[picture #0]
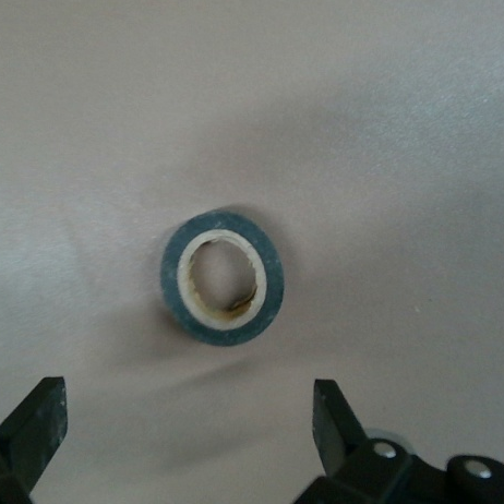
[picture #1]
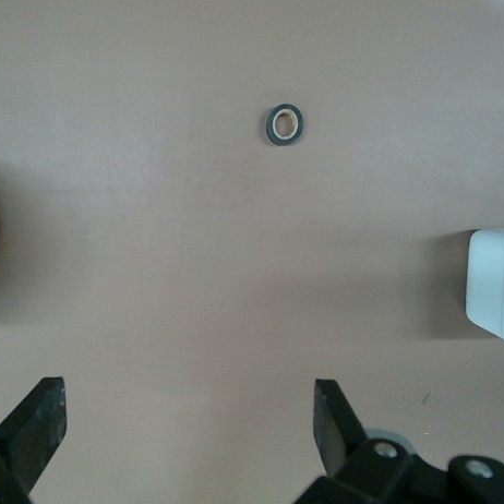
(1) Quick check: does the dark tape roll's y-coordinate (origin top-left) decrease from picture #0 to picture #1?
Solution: yes
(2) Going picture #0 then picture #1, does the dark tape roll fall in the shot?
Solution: no
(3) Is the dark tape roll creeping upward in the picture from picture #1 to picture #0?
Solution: no
